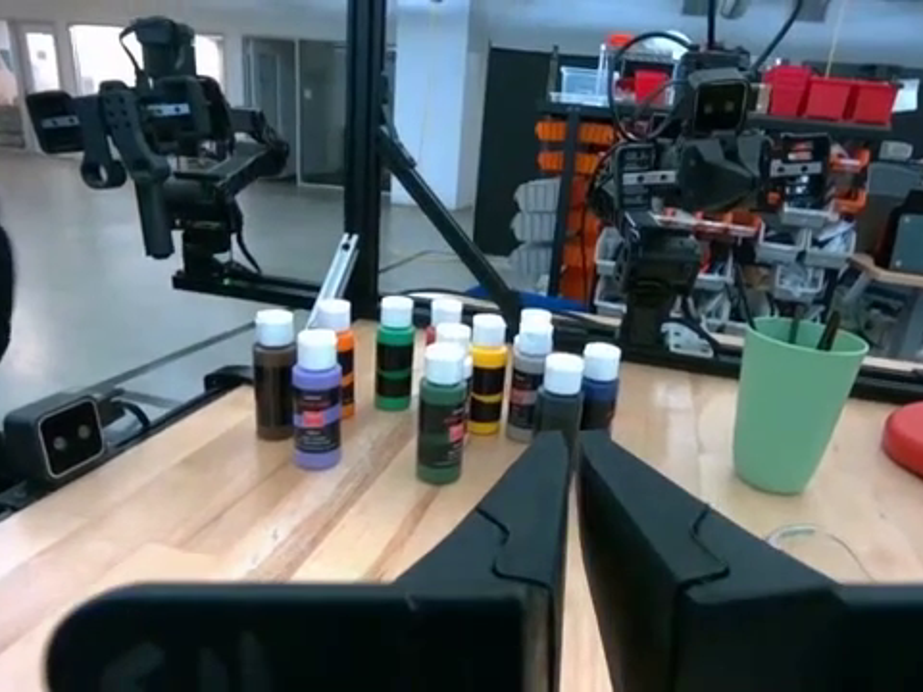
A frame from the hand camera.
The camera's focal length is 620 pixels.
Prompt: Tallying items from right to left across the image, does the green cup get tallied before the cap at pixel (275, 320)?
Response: yes

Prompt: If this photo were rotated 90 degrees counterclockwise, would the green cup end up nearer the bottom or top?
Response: top

